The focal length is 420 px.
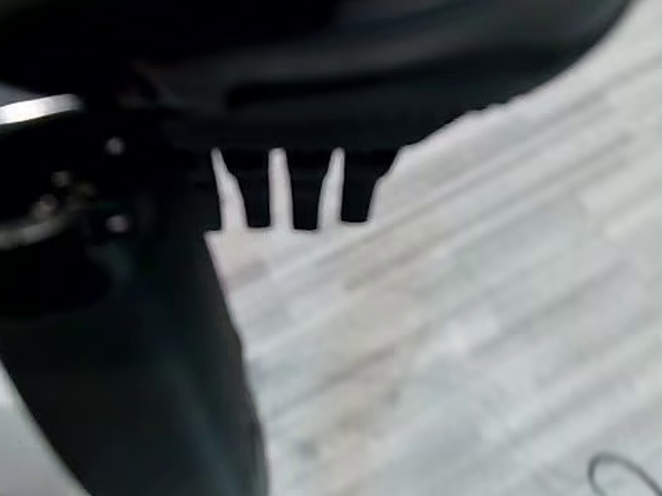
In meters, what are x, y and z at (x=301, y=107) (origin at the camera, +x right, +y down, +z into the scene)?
(-0.004, -0.020, 0.059)

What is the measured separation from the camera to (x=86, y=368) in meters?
0.059

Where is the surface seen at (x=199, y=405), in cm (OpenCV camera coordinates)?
(-2.2, 2.7, 7.0)

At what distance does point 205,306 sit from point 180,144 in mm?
26

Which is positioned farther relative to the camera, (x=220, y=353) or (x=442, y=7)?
(x=220, y=353)

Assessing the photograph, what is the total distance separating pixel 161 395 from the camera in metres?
0.066

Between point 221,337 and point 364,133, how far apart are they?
0.139 ft

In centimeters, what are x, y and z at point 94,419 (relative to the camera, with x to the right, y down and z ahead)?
(-3.8, 2.7, 6.5)

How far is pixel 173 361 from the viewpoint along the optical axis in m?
0.064

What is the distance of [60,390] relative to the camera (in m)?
0.061

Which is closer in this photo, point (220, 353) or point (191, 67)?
point (191, 67)

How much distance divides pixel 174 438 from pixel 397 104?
0.066 m

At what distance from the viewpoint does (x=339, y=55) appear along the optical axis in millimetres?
53

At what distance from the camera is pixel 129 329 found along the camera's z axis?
59 millimetres

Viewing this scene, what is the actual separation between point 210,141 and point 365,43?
0.092ft

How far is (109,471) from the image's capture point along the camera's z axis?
7.2 cm

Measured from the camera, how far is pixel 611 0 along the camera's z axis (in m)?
0.054

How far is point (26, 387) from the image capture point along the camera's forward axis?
0.196 feet

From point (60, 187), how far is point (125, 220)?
1.0 cm
